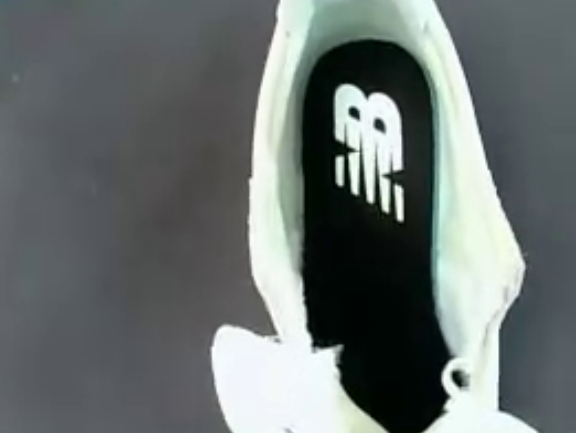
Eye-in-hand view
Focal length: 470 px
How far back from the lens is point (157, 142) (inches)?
That's 10.4 inches.
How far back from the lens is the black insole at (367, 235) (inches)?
That's 7.7 inches.
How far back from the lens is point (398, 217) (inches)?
That's 7.5 inches.
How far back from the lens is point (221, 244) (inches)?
That's 9.8 inches.
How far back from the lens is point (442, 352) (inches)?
That's 7.3 inches.
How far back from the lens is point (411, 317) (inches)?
That's 7.5 inches.
